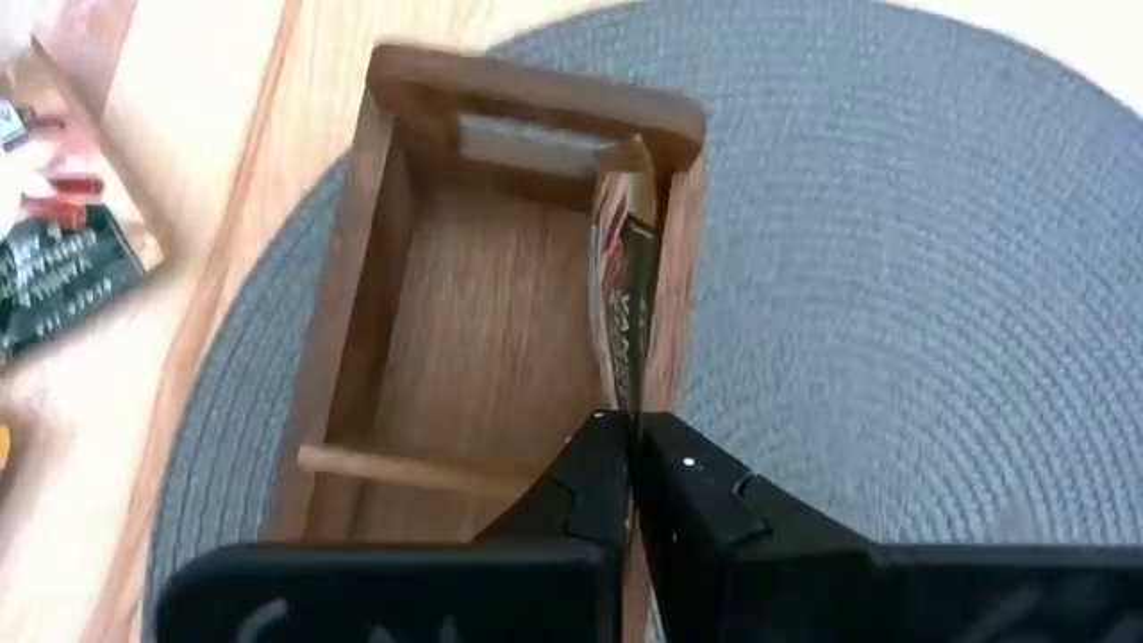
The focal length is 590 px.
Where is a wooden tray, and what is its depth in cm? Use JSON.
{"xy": [450, 390], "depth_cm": 16.0}
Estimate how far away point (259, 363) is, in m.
0.163
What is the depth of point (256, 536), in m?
0.156
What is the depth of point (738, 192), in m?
0.183
